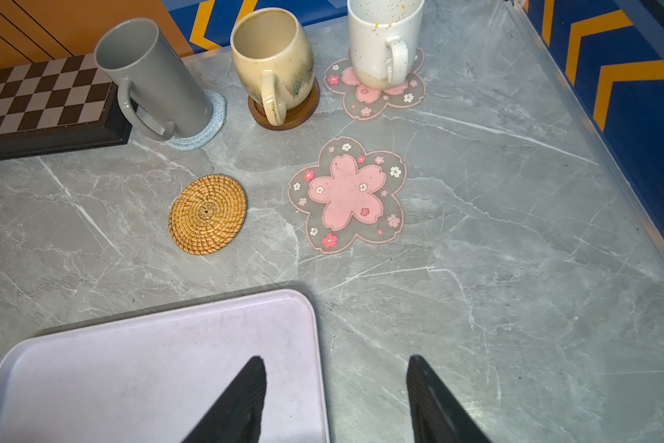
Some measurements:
How far off is the speckled white cup located at (373, 65) from the fingertips in each gripper direction in m? Use a full sentence. Answer: From the current fingertip position, the speckled white cup located at (373, 65) is reached by moving 0.045 m to the right, 0.110 m up and 0.319 m forward.
Is it a move to the right to line the TCP up with the grey cup located at (142, 80)? Answer: no
How much do the fingers need to go left or right to get in line with the rattan coaster located at (210, 206) in m? Use a full sentence. Answer: The lateral shift required before the jaws line up with the rattan coaster located at (210, 206) is 0.171 m to the left.
Sideways move to line up with the pink flower coaster located at (345, 189), please. (Unit: m) Use a full sentence. Answer: The TCP must translate sideways to align with the pink flower coaster located at (345, 189), by 0.009 m to the right.
